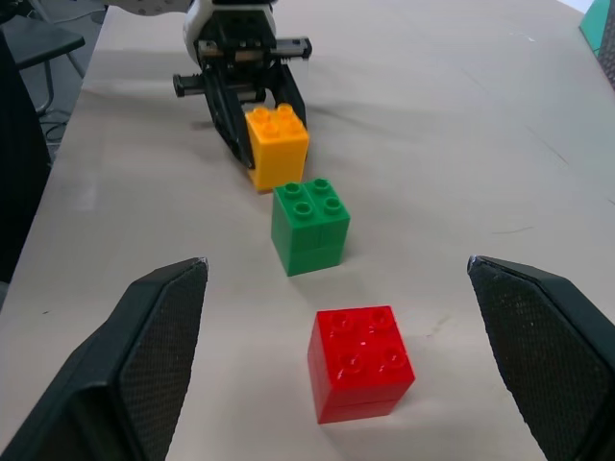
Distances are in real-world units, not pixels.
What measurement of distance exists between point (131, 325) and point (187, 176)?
0.624ft

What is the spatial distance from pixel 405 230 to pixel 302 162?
0.07 m

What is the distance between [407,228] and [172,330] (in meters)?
0.18

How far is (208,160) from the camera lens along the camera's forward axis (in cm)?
25.5

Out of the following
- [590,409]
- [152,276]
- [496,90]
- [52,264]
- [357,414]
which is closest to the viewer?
[590,409]

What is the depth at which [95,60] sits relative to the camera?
0.34 metres

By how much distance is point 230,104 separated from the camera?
23.5cm

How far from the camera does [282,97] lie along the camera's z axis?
25.8 cm

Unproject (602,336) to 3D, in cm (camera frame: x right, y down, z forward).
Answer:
(5.0, 1.8, 6.3)

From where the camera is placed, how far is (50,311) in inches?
6.75

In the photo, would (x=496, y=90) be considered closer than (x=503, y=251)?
No

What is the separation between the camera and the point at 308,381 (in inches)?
6.22

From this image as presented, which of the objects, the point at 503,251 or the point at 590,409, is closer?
the point at 590,409

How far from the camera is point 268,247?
20.9cm

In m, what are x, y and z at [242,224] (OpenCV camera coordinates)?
(-0.034, -0.004, 0.218)

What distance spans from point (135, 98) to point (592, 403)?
1.077 ft

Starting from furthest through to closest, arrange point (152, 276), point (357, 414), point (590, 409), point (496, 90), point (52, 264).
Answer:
point (496, 90) → point (52, 264) → point (357, 414) → point (152, 276) → point (590, 409)

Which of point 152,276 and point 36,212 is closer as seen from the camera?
point 152,276

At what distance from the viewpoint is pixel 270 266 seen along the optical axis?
20.0 centimetres

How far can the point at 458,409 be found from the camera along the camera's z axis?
0.496 ft

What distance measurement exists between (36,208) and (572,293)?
0.26m

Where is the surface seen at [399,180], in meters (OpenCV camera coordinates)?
(0.065, -0.034, 0.256)
